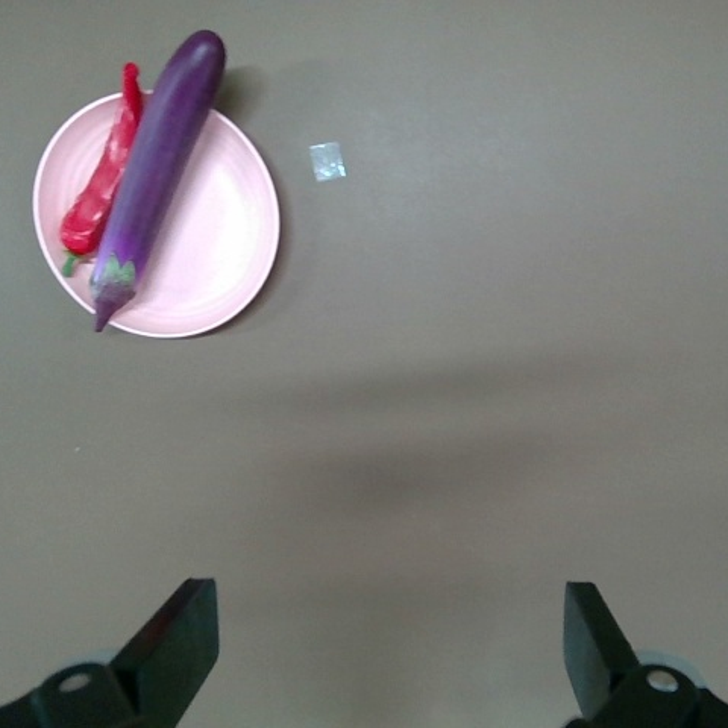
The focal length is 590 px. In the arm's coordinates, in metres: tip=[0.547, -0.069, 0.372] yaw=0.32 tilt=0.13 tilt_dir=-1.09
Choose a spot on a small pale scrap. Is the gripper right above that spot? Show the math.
Small pale scrap: at (326, 155)
Going straight down, the gripper lands at: (410, 349)
Offset right in the picture: about -0.068 m
Offset up in the picture: about 0.168 m
Picture right, in the arm's axes = (cos(yaw), sin(yaw)) = (cos(0.32), sin(0.32)) = (0.949, 0.315)
Picture up, in the arm's axes = (-sin(yaw), cos(yaw)) = (-0.315, 0.949)
Move = offset right * picture right + offset up * picture up = -0.068 * (0.949, 0.315) + 0.168 * (-0.315, 0.949) = (-0.117, 0.138) m
New position = tip + move = (0.547, -0.069) + (-0.117, 0.138) = (0.430, 0.069) m
Length of the move = sqrt((-0.117)^2 + 0.138^2) = 0.181 m
Lined up (within 0.02 m)? 0.181 >= 0.02, so no
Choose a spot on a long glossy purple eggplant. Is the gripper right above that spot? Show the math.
Long glossy purple eggplant: at (178, 106)
Going straight down, the gripper lands at: (410, 349)
Offset right in the picture: about -0.170 m
Offset up in the picture: about 0.197 m
Picture right, in the arm's axes = (cos(yaw), sin(yaw)) = (cos(0.32), sin(0.32)) = (0.949, 0.315)
Picture up, in the arm's axes = (-sin(yaw), cos(yaw)) = (-0.315, 0.949)
Move = offset right * picture right + offset up * picture up = -0.170 * (0.949, 0.315) + 0.197 * (-0.315, 0.949) = (-0.223, 0.133) m
New position = tip + move = (0.547, -0.069) + (-0.223, 0.133) = (0.324, 0.064) m
Length of the move = sqrt((-0.223)^2 + 0.133^2) = 0.260 m
Lined up (within 0.02 m)? 0.260 >= 0.02, so no
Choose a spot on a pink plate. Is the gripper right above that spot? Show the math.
Pink plate: at (211, 261)
Going straight down, the gripper lands at: (410, 349)
Offset right in the picture: about -0.171 m
Offset up in the picture: about 0.081 m
Picture right, in the arm's axes = (cos(yaw), sin(yaw)) = (cos(0.32), sin(0.32)) = (0.949, 0.315)
Picture up, in the arm's axes = (-sin(yaw), cos(yaw)) = (-0.315, 0.949)
Move = offset right * picture right + offset up * picture up = -0.171 * (0.949, 0.315) + 0.081 * (-0.315, 0.949) = (-0.188, 0.023) m
New position = tip + move = (0.547, -0.069) + (-0.188, 0.023) = (0.359, -0.046) m
Length of the move = sqrt((-0.188)^2 + 0.023^2) = 0.189 m
Lined up (within 0.02 m)? 0.189 >= 0.02, so no
